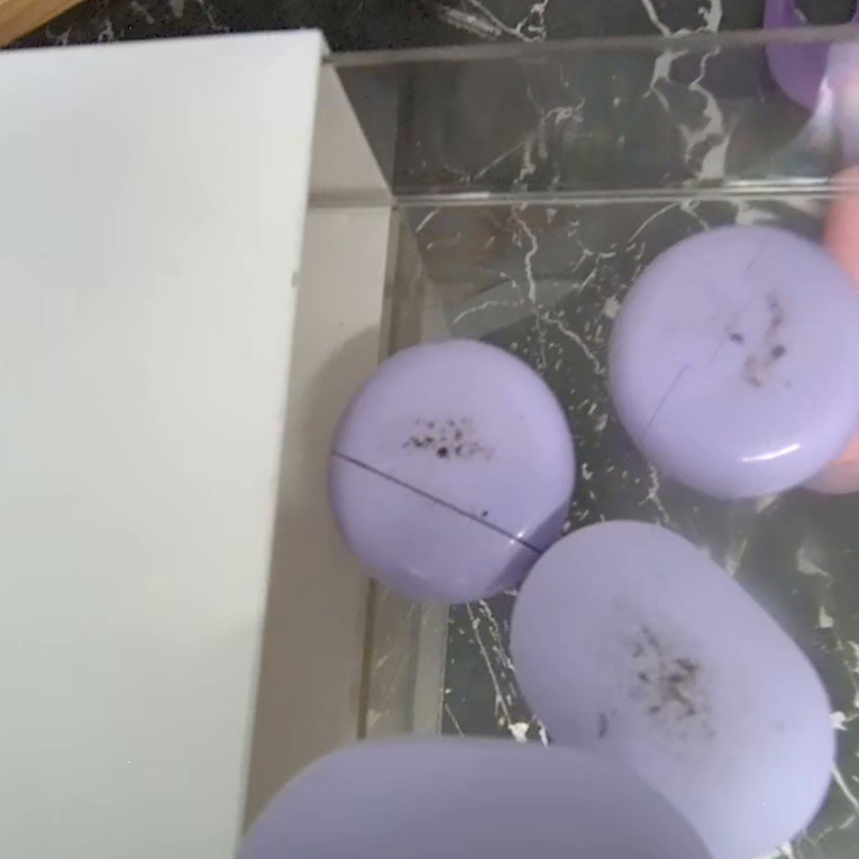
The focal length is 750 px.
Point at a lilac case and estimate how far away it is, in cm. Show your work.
Position in the image: (741, 338)
Edge pixels: (690, 237), (793, 486)
Apparent span = √((793 − 690)² + (486 − 237)²) = 269 px
True span ≈ 4.5 cm
Distance = focal length × true span / apparent span = 750 × 4.5 / 269 = 12.5 cm
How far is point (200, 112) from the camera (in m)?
0.137
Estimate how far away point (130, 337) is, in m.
0.131
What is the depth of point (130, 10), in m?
0.318
